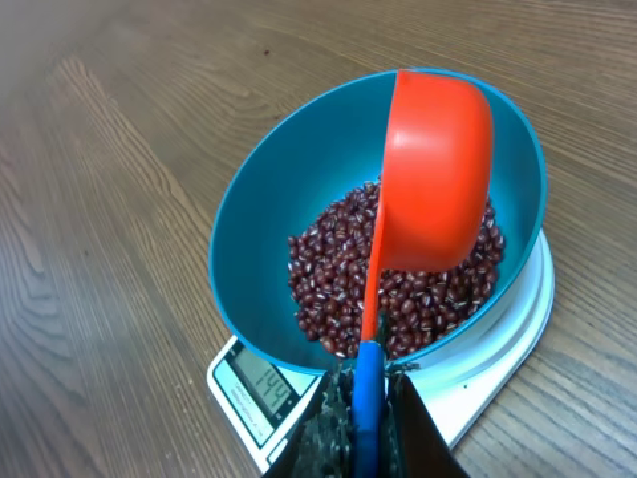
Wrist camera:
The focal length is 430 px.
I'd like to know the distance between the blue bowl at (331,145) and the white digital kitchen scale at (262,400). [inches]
~6.4in
